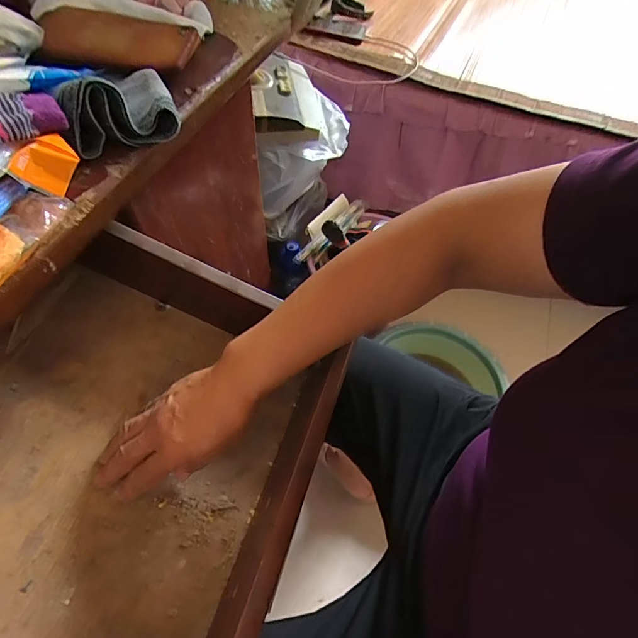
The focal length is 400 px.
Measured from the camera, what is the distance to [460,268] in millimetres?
288

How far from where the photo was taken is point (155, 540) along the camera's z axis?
0.35m

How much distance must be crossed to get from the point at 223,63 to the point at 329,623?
0.55 metres

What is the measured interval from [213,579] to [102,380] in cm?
20.9

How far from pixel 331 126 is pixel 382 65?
0.19 m

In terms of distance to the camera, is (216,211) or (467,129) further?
(467,129)

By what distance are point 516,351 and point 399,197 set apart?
49.0 cm

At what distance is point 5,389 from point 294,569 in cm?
63.2

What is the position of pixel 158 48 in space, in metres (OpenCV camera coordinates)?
(-0.144, -0.243, 0.359)

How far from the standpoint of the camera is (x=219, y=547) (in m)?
0.36

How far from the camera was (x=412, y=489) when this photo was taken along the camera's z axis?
448 millimetres

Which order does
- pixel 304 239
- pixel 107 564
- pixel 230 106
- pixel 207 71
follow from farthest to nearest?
pixel 304 239, pixel 230 106, pixel 207 71, pixel 107 564

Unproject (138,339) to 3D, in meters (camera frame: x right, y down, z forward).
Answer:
(-0.189, 0.021, 0.418)

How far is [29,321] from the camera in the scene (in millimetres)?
389

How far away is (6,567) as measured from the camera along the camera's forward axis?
12.22 inches

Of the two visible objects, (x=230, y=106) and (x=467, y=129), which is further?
(x=467, y=129)

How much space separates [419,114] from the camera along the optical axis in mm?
836

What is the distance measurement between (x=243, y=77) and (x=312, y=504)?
0.76 m

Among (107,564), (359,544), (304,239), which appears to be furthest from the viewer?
(304,239)

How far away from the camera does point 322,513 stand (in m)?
0.82

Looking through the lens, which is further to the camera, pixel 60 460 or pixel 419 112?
pixel 419 112

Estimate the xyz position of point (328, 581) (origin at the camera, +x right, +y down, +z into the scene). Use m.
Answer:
(0.017, 0.503, 0.766)

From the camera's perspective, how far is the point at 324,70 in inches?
32.22
